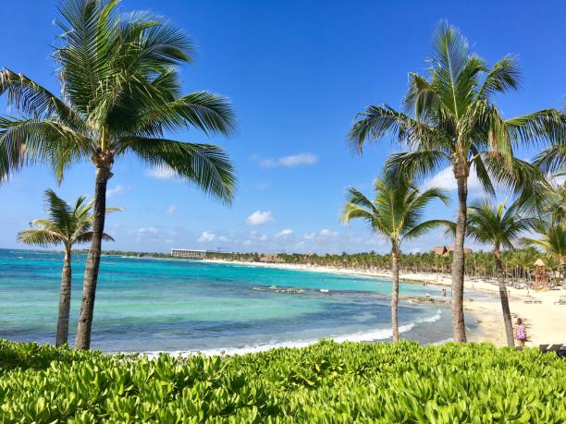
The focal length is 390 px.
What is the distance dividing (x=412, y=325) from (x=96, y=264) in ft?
82.1

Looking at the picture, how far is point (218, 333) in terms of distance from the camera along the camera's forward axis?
2283 centimetres

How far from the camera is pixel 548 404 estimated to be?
8.24 feet

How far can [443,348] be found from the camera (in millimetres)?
6648

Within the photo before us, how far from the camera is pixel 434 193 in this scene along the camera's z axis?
14828 millimetres

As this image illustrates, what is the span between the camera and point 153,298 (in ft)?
135

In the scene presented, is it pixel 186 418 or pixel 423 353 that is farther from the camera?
pixel 423 353

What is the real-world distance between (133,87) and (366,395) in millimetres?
7120

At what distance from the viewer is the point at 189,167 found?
9391 mm

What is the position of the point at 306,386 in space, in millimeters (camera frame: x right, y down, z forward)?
(309, 2293, 5105)

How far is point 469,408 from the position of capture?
98.0 inches

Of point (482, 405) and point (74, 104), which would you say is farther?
point (74, 104)

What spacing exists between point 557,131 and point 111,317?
27.4 metres

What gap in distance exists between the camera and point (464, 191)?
10562mm

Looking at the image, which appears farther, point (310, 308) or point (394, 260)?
point (310, 308)

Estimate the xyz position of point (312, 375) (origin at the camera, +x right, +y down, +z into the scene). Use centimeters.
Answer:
(39, 218, 517)

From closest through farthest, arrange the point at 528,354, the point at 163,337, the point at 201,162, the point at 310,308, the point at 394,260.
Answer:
the point at 528,354, the point at 201,162, the point at 394,260, the point at 163,337, the point at 310,308

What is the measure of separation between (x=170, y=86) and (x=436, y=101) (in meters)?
7.21

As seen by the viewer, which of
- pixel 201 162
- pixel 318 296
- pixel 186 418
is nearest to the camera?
pixel 186 418

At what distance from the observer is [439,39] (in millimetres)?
10633

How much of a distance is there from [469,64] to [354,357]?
28.9 feet

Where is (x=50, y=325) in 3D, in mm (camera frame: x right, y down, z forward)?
(-13795, 6747, 23078)

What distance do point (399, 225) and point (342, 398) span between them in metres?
13.5
